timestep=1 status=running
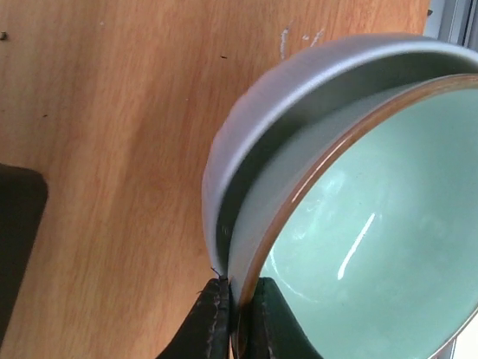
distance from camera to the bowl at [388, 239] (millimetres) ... 148
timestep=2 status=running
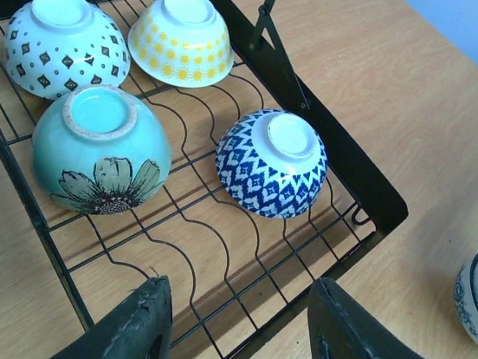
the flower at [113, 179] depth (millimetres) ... 262
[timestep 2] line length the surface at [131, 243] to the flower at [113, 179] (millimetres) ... 70
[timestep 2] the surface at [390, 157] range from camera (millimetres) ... 446
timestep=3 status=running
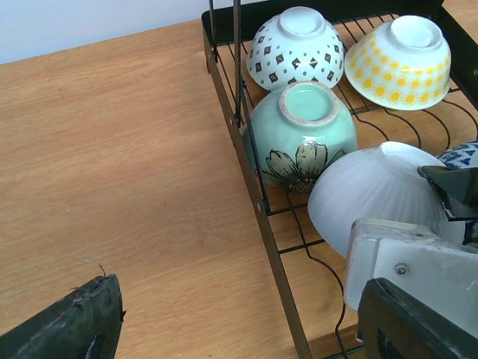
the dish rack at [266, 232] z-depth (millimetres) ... 285
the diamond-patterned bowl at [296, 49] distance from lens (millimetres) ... 353
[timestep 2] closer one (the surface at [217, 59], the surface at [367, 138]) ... surface at [217, 59]
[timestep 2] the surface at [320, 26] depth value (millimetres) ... 540
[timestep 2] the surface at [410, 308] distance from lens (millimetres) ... 350
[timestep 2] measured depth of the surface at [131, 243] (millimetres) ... 301
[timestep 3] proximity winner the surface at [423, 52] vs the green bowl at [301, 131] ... green bowl at [301, 131]
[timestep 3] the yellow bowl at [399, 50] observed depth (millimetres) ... 351
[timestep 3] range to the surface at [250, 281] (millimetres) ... 312
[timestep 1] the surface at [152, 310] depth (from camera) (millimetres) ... 201
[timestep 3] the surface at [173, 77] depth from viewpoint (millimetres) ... 436
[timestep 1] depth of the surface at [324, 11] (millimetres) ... 208
